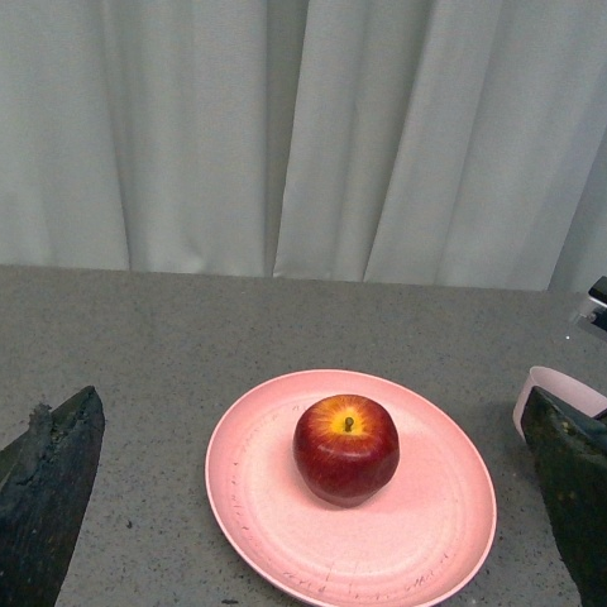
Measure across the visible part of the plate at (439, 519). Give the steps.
Real size ≈ 22.1 cm
Edge pixels: (206, 488), (493, 488)
Apparent size = 493 - 206 = 287 px
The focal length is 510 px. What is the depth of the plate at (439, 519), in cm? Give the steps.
Depth = focal length × real size / apparent size = 510 × 22.1 / 287 = 39.3 cm
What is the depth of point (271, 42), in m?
0.559
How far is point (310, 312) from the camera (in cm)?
63.5
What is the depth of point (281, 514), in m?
0.386
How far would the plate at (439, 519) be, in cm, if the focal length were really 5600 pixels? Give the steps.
Depth = focal length × real size / apparent size = 5600 × 22.1 / 287 = 431.2 cm
